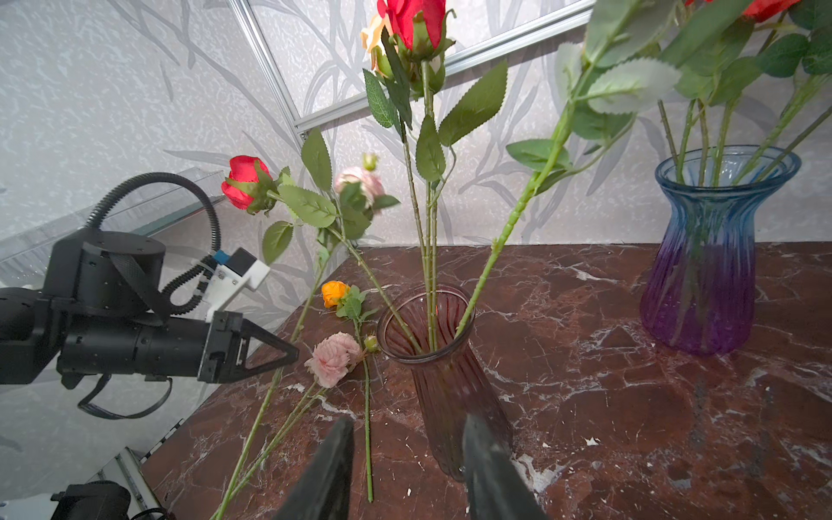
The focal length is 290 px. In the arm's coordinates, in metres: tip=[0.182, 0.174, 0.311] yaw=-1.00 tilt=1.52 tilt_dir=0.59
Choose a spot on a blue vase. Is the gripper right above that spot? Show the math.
Blue vase: at (697, 298)
Going straight down, the gripper lands: below the picture
Gap right in the picture ≈ 0.287 m
Gap up in the picture ≈ 0.220 m
Picture right, in the arm's axes = (cos(yaw), sin(yaw)) = (cos(-1.00), sin(-1.00)) = (0.540, -0.841)
Picture up, in the arm's axes = (-sin(yaw), cos(yaw)) = (0.841, 0.540)
Move = gap right · picture right + gap up · picture up = 0.287 · (0.540, -0.841) + 0.220 · (0.841, 0.540) = (0.340, -0.123) m
Target = tip + move = (0.182, 0.174) + (0.340, -0.123) = (0.522, 0.051) m
Length of the move = √(0.340² + (-0.123)²) = 0.362 m
Lined up (within 0.02 m)? 0.362 ≥ 0.02, so no
